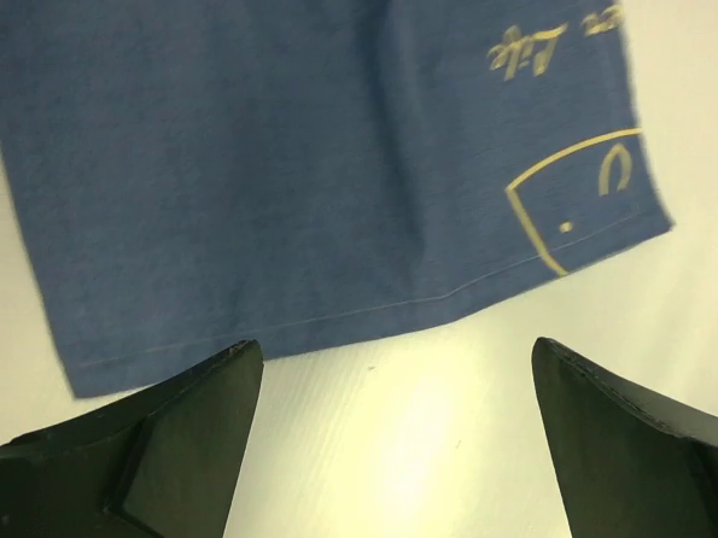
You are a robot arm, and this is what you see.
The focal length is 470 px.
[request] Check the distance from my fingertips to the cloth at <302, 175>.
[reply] 6.7 inches.
